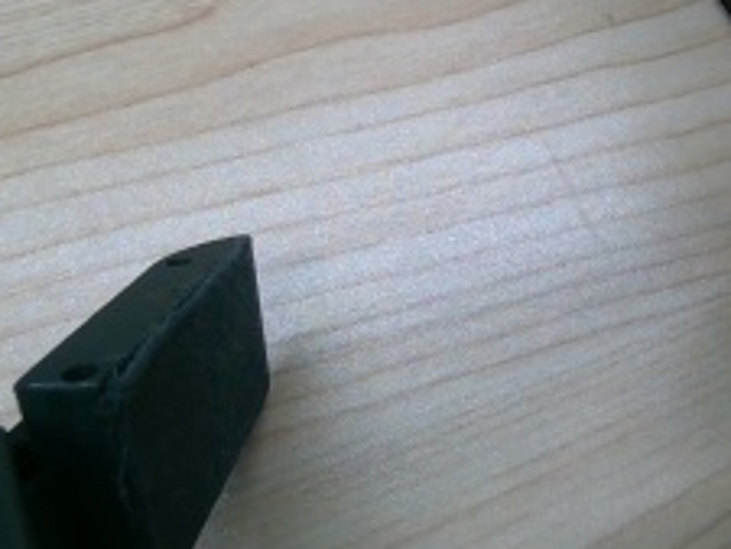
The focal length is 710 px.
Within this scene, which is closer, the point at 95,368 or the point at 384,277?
the point at 95,368

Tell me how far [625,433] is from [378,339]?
0.038 meters

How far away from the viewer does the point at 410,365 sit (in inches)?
4.05

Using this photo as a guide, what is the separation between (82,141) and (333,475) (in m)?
0.073

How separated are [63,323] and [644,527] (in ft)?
0.292

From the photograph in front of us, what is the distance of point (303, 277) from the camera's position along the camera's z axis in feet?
0.366

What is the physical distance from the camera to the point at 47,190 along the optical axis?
0.125 m

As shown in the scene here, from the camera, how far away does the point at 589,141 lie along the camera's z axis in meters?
0.116

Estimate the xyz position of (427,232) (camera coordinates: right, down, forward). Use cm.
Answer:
(1.0, -0.7, 11.2)

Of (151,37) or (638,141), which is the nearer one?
(638,141)

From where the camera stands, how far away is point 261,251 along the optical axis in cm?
11.5

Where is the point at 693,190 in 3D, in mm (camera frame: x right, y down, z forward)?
(54, -14, 109)

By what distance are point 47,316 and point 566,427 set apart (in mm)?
79

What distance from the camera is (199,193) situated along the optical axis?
0.121m

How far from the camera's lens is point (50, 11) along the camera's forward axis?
0.144 metres

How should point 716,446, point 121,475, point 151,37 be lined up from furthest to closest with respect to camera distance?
point 151,37, point 716,446, point 121,475

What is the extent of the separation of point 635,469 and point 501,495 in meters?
0.019

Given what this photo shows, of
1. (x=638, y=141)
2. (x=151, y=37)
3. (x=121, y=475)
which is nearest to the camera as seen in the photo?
(x=121, y=475)

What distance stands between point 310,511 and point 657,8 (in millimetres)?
107

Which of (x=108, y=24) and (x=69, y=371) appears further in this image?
(x=108, y=24)

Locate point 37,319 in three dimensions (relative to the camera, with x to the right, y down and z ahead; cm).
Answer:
(-4.8, 0.7, 11.4)

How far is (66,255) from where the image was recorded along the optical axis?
0.119 meters

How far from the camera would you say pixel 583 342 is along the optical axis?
10.0 centimetres
